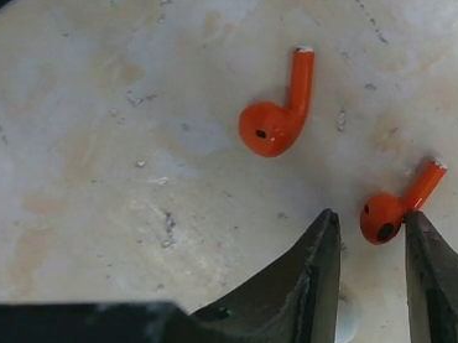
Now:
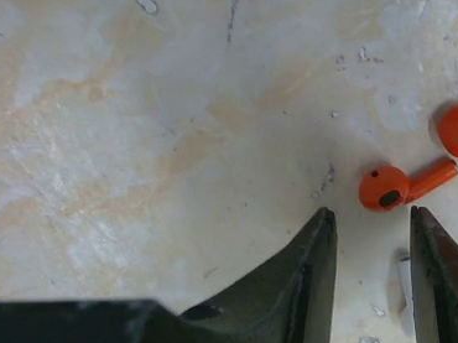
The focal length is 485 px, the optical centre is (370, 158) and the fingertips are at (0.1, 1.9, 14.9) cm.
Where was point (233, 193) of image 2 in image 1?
[91, 270]
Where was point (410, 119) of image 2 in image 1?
[214, 138]
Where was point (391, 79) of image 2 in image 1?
[174, 109]
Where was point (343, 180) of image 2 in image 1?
[184, 219]
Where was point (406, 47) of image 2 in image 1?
[170, 73]
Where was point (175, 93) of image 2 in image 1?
out of view
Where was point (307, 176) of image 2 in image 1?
[149, 229]
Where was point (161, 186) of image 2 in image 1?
[24, 289]
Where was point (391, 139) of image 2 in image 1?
[207, 163]
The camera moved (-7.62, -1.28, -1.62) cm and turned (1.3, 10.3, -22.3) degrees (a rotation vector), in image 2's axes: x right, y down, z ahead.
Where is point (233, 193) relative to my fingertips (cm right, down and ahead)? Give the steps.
In image 1: (91, 270)
Lens distortion: small
With the camera's turn undone = (91, 270) rotated by (-1.3, -10.3, 22.3) degrees = (-68, 149)
Parallax in x = -68 - 233 = -301 px
Pixels from centre = -68 - 370 = -438 px
Depth = (focal length × move right - pixels from centre × move ahead) / parallax = (485 × (-7.62) - (-438) × (-1.62)) / (-301) = (-3695.7 - 709.56) / (-301) = -4405.26 / (-301) = 14.6 cm
Right of the camera = (x - centre x) × depth / focal length = (233 - 370) × 14.6 / 485 = -4.1 cm
Down from the camera = (y - centre y) × depth / focal length = (193 - 158) × 14.6 / 485 = 1.1 cm
Offset = (right, down, depth) - fingertips = (-4.1, 1.1, 14.6) - (0.1, 1.9, 14.9) = (-4.2, -0.8, -0.3) cm
Between the fingers? maybe
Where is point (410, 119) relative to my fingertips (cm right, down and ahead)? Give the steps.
In image 1: (214, 138)
Lens distortion: small
With the camera's turn undone = (214, 138) rotated by (-1.3, -10.3, 22.3) degrees = (133, 68)
Parallax in x = 133 - 410 = -277 px
Pixels from centre = 133 - 370 = -237 px
Depth = (focal length × move right - pixels from centre × move ahead) / parallax = (485 × (-7.62) - (-237) × (-1.62)) / (-277) = (-3695.7 - 383.94) / (-277) = -4079.64 / (-277) = 14.7 cm
Right of the camera = (x - centre x) × depth / focal length = (410 - 370) × 14.7 / 485 = 1.2 cm
Down from the camera = (y - centre y) × depth / focal length = (119 - 158) × 14.7 / 485 = -1.2 cm
Offset = (right, down, depth) - fingertips = (1.2, -1.2, 14.7) - (0.1, 1.9, 14.9) = (1.1, -3.1, -0.2) cm
Between the fingers? no
